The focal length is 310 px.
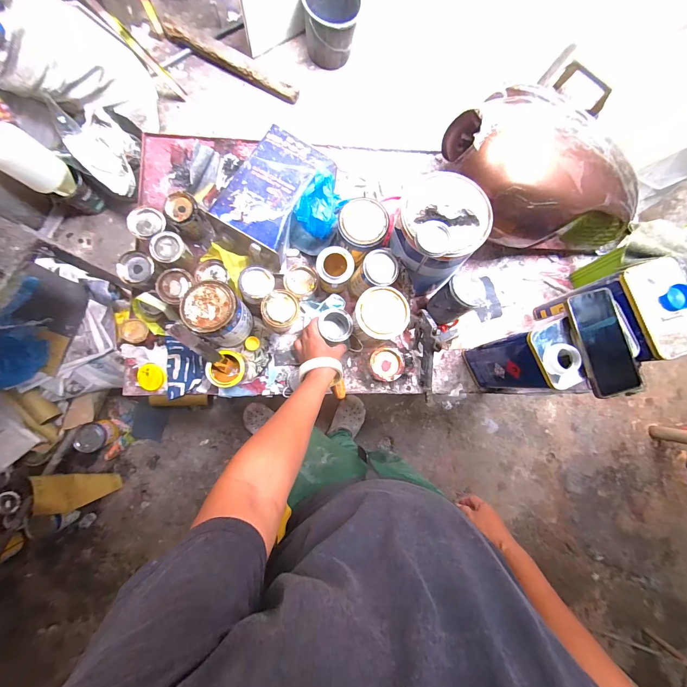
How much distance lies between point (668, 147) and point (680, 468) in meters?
1.500

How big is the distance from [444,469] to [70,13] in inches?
89.65

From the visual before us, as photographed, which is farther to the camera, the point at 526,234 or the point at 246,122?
the point at 246,122

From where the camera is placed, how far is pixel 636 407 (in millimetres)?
1515

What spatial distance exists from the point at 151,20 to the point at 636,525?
3352 mm

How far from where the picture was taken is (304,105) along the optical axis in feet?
5.130

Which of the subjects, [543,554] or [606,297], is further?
[543,554]

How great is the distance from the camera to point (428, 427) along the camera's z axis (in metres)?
1.417

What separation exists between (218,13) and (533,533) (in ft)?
9.850

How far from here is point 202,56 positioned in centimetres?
155.6

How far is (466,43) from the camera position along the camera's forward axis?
142.1cm

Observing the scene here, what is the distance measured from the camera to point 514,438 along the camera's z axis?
145.0 centimetres

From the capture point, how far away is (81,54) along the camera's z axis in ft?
3.811

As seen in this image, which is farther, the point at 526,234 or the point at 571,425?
the point at 571,425

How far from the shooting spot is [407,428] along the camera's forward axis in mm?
1415

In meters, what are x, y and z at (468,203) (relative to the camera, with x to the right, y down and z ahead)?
(0.223, -0.251, 0.552)

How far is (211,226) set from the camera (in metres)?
0.691

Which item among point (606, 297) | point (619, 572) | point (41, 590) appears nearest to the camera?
point (606, 297)

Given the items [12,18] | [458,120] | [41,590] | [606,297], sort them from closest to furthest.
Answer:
1. [606,297]
2. [458,120]
3. [12,18]
4. [41,590]

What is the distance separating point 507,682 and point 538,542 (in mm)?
1615

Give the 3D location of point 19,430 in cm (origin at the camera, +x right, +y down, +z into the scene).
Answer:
(-112.3, 30.0, 107.0)

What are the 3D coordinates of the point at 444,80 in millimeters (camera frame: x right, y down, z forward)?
(479, -1252, 1468)

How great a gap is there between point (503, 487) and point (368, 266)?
134.3 cm
